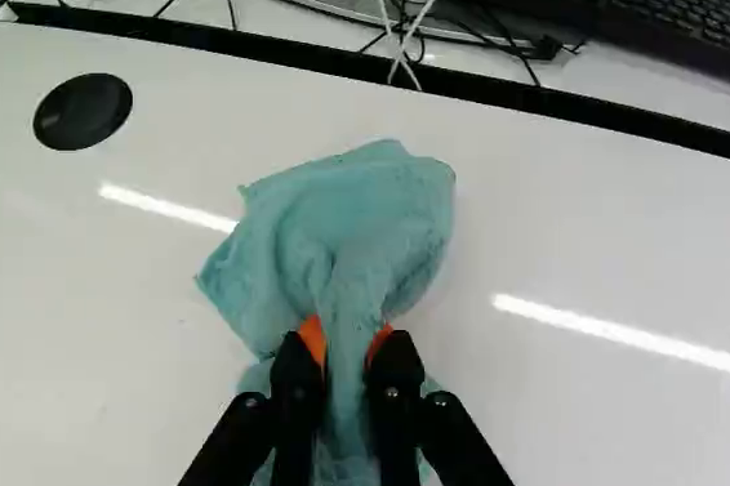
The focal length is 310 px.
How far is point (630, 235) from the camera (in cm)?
23.0
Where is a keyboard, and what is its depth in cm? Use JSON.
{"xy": [590, 1], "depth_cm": 26.7}
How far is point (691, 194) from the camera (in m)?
0.242
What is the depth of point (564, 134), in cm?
26.2
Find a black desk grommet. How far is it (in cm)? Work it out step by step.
Location: (81, 111)
Opposite edges: (35, 135), (129, 88)
Apparent size = √((129 − 35)² + (135 − 88)²) = 105 px
Actual size ≈ 9.1 cm
Distance from the camera = focal length × actual size / apparent size = 310 × 9.1 / 105 = 26.9 cm
